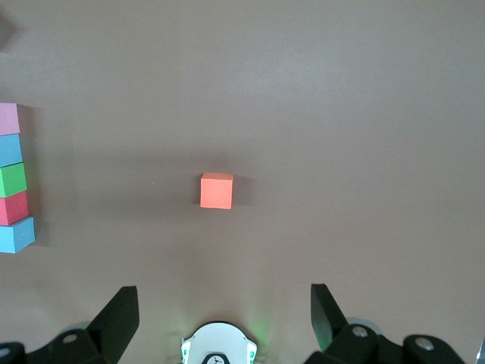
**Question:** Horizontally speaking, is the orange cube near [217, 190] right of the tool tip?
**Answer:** no

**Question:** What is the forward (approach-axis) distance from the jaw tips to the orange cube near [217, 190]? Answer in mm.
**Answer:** 420 mm

